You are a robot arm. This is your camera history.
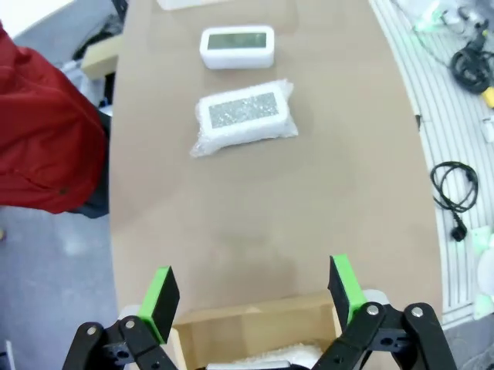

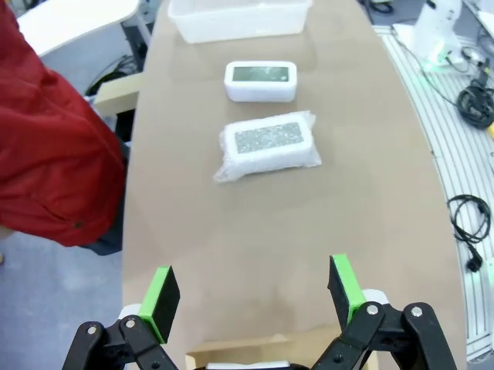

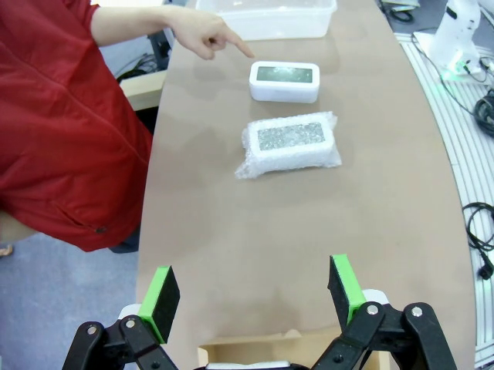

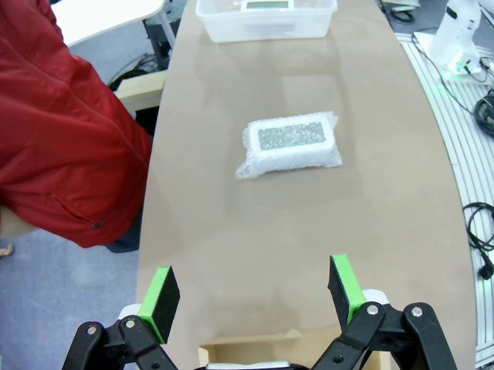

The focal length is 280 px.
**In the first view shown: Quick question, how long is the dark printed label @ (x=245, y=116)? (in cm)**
Around 10.7cm.

